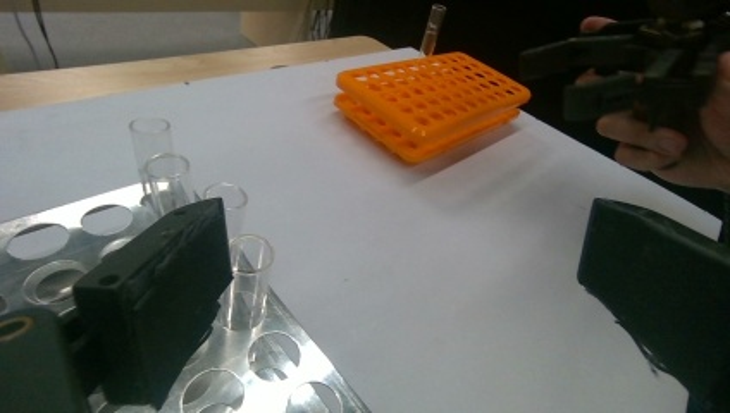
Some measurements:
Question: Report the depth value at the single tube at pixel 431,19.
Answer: That's 16.4 in.

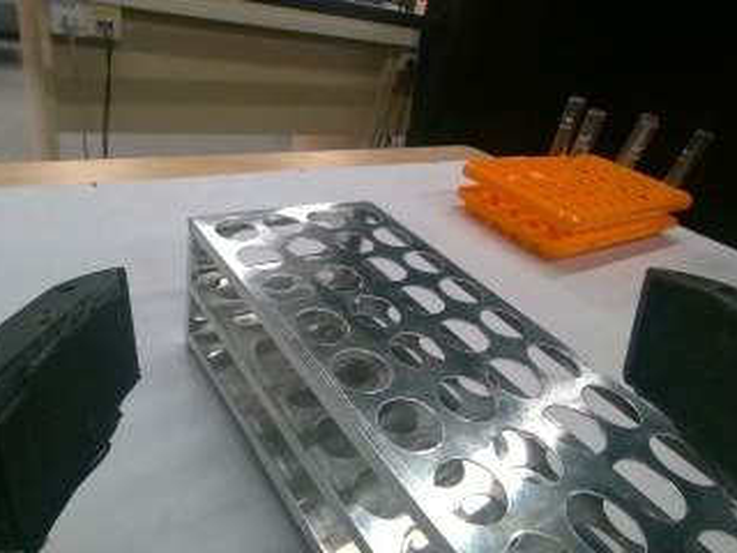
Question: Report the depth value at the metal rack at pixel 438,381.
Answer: That's 6.4 in.

